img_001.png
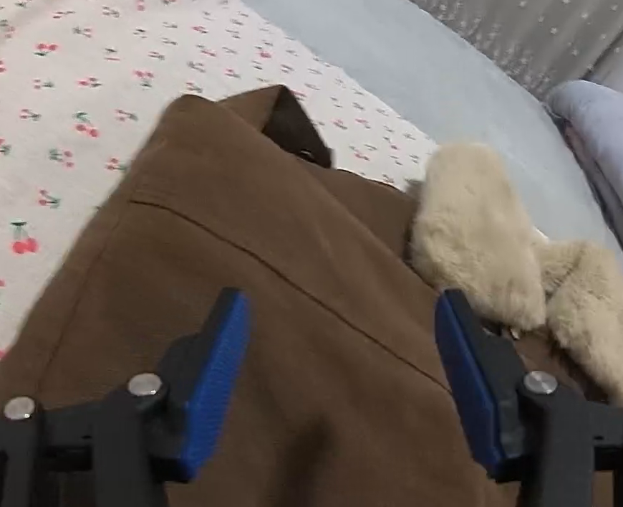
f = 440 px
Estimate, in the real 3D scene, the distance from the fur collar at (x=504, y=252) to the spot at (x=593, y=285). ~4.7 inches.
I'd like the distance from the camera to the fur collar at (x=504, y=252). ~10.3 inches.
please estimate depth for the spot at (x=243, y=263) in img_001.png ~6.6 inches.
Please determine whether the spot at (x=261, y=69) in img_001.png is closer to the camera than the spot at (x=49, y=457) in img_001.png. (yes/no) No.
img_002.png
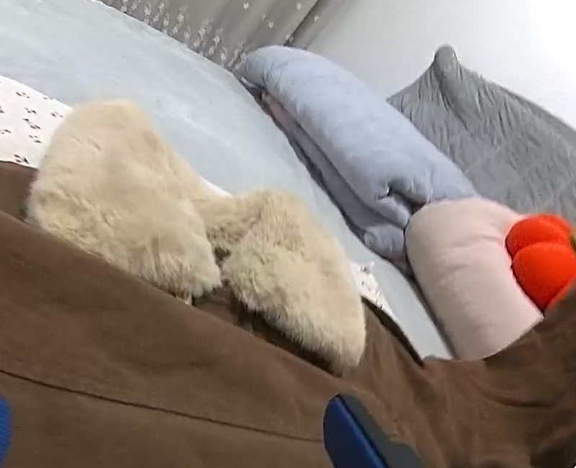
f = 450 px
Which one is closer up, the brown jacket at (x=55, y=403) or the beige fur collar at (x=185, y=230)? The brown jacket.
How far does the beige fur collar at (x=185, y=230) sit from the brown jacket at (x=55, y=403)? ~5.0 inches.
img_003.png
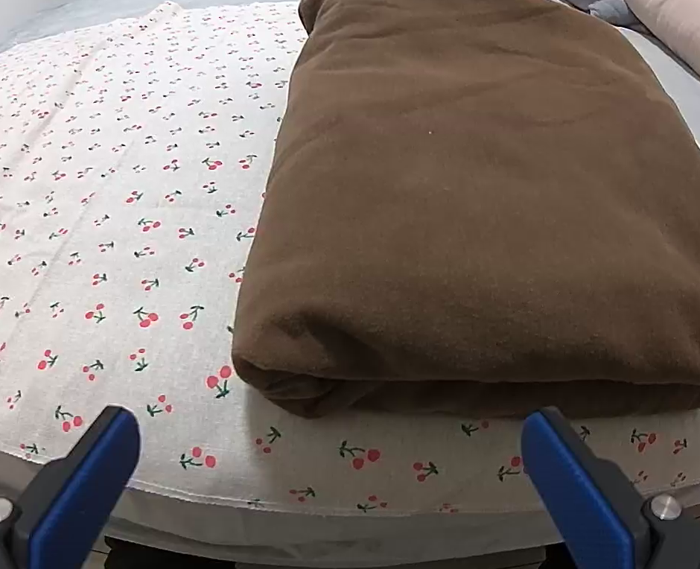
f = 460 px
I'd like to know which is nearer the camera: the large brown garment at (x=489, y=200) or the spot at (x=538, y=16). The large brown garment at (x=489, y=200).
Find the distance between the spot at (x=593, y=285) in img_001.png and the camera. ~12.0 inches.
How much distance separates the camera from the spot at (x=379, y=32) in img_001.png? ~23.9 inches.
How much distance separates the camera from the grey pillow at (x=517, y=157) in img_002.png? ~50.1 inches.
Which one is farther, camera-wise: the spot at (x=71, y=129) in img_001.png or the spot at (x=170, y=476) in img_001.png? The spot at (x=71, y=129) in img_001.png.
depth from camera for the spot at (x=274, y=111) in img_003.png ~15.0 inches.
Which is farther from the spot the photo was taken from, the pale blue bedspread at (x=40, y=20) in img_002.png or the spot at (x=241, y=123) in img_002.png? The spot at (x=241, y=123) in img_002.png.
